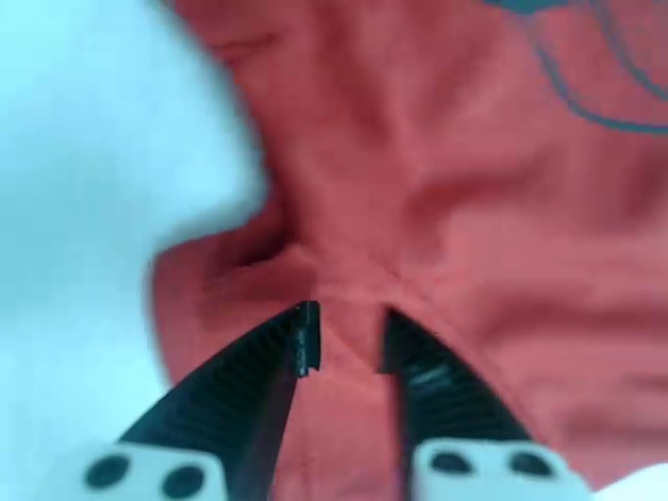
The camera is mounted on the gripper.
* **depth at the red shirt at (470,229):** 144 millimetres.
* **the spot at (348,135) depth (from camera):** 134 millimetres.
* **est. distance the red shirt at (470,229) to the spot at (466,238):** 3 millimetres.
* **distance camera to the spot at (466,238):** 144 millimetres.
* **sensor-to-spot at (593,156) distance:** 143 millimetres.
